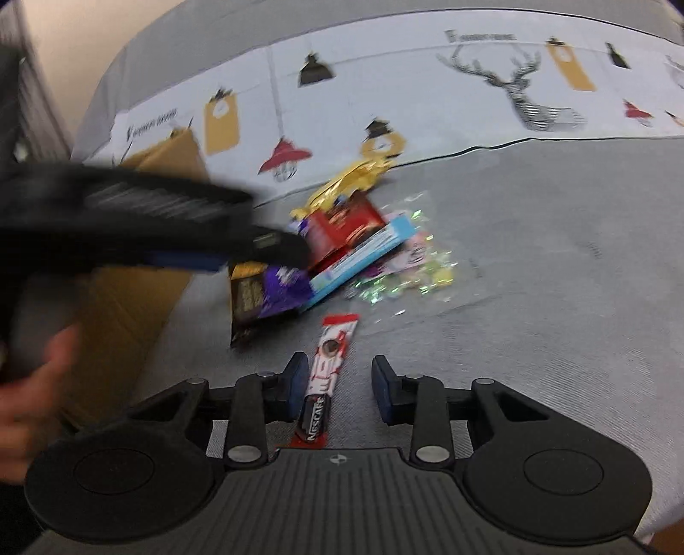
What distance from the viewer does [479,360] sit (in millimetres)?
154

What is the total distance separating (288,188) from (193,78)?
0.337 metres

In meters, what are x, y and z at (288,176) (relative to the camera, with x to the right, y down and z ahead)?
(-0.067, -0.148, 0.401)

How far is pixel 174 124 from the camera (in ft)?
1.498

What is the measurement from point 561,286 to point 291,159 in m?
0.364

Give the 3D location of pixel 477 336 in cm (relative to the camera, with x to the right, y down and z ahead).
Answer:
(7.7, 2.7, 16.5)

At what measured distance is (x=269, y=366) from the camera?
0.194 metres

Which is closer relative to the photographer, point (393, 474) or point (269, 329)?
point (393, 474)

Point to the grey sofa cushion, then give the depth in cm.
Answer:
(534, 265), 18.8 cm

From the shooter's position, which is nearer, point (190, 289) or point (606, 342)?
point (606, 342)

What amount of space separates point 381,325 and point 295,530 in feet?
0.518

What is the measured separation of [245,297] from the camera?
0.229 metres

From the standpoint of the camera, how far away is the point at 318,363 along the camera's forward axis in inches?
6.59

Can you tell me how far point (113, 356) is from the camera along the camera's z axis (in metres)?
0.203

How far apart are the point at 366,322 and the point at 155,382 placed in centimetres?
16.9

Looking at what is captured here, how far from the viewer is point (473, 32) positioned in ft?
1.223

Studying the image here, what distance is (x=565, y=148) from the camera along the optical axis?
0.965ft

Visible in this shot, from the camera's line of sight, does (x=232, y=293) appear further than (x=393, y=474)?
Yes
